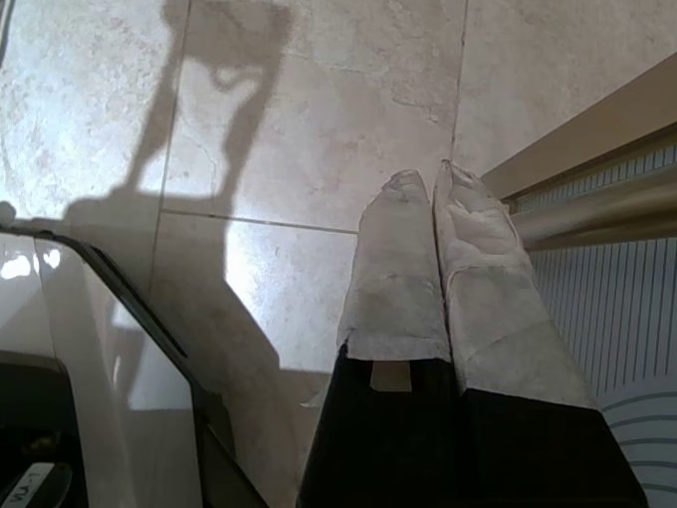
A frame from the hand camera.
Check if the surface at (128, 8) is closer to camera than the surface at (666, 501). Yes or no? -> no
which one closer to camera, the surface at (81, 176) or the surface at (619, 264)? -> the surface at (619, 264)
Is it the case that the surface at (95, 366) is closer to the camera than the surface at (317, 258)? Yes or no? -> yes
The surface at (81, 176) to the surface at (619, 264), how far? -> approx. 60.2 cm
Could you estimate how far the surface at (53, 154) is from the camera? -> approx. 75.4 cm
Estimate the distance that separates the surface at (666, 501) and the surface at (53, 154). -> approx. 70.0 cm
Estimate the distance that separates the surface at (317, 258) and the surface at (95, 366). -> approx. 30.9 cm
